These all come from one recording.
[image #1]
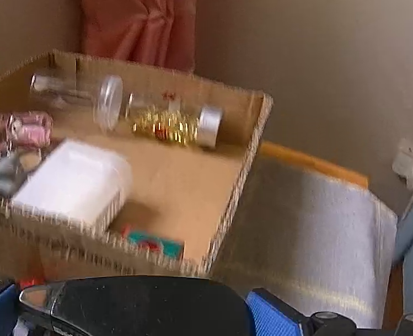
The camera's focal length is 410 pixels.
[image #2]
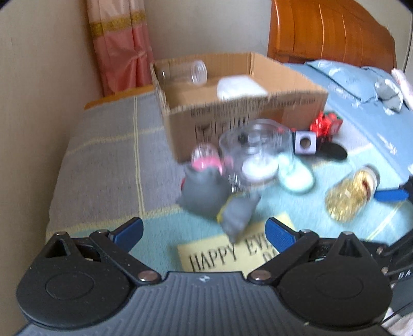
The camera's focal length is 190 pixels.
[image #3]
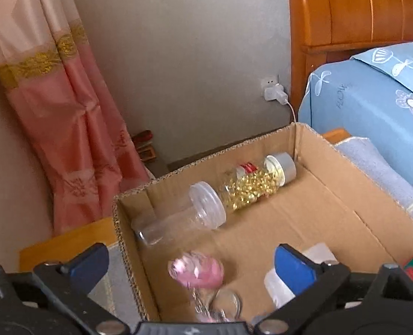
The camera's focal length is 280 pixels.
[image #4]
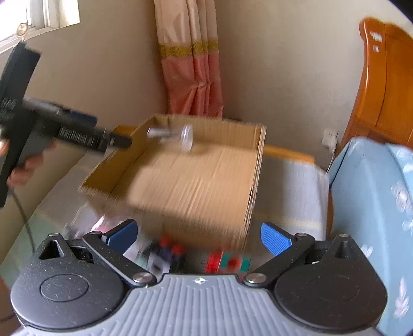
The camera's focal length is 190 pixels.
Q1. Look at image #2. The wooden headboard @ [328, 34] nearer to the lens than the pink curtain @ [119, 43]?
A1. No

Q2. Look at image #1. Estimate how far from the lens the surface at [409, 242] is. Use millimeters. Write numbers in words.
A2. Nine hundred eight millimetres

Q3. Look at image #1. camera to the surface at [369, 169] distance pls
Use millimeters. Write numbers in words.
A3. One thousand one hundred twenty-eight millimetres

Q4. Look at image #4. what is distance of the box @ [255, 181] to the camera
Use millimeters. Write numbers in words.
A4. Two hundred fifty millimetres

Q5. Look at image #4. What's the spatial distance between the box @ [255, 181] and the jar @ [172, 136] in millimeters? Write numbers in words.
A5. Two hundred forty-two millimetres

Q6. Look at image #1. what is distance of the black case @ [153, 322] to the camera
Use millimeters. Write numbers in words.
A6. One hundred nineteen millimetres

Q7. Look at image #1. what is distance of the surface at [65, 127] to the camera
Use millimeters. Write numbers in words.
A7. Four hundred six millimetres

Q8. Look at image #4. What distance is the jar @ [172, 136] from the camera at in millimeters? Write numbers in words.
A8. Four hundred twenty-six millimetres

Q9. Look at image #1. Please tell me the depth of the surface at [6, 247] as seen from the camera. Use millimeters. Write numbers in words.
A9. Two hundred thirty-four millimetres

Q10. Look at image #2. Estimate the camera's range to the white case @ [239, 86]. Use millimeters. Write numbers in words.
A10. Two hundred seventy-one millimetres

